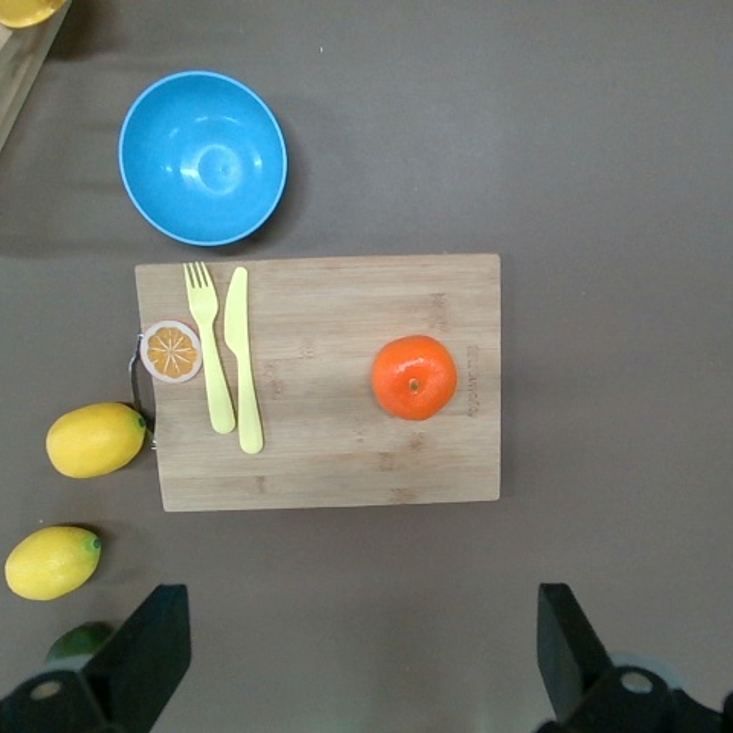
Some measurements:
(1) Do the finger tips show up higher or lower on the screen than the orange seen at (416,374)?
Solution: Lower
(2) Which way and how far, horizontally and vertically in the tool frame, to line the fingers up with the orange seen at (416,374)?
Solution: Right: 22 mm; up: 31 mm
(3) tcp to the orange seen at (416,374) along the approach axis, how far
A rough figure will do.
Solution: 335 mm
